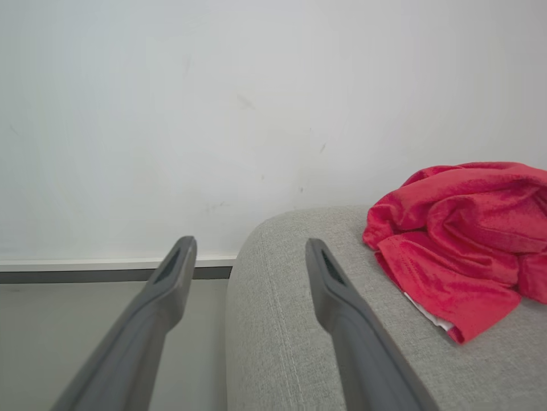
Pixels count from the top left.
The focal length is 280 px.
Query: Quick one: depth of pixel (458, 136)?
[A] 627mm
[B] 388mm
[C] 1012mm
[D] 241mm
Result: [A]
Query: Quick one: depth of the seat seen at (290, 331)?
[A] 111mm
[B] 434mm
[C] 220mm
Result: [C]
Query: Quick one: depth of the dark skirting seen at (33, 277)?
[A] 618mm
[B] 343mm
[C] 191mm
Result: [A]
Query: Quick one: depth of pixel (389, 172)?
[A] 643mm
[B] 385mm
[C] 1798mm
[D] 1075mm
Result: [A]
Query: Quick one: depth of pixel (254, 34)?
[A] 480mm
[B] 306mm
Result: [A]
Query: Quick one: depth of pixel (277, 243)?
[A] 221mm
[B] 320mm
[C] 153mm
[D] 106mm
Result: [B]
